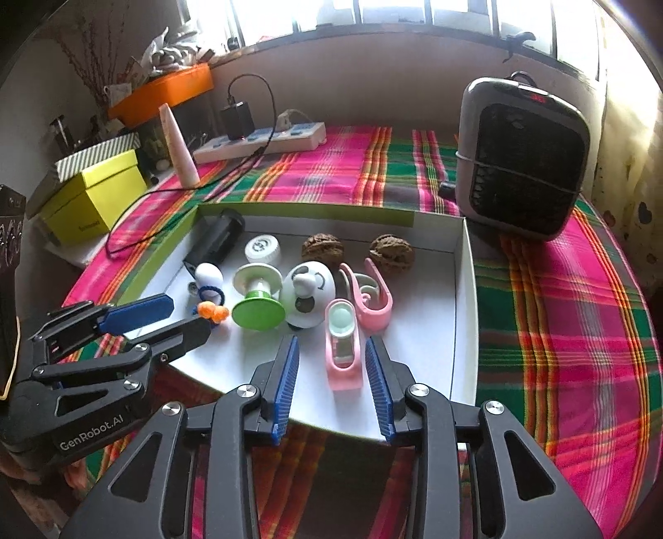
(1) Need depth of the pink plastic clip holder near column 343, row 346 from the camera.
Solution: About 126 mm.
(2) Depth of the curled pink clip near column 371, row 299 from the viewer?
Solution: About 152 mm.
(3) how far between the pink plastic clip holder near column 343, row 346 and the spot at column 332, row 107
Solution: About 510 mm.
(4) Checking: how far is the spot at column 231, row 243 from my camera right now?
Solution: About 211 mm.
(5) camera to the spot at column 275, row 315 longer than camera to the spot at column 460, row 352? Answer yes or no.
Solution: Yes.
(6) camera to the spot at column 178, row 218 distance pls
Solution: About 271 mm.
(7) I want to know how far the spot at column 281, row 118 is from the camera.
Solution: About 359 mm.
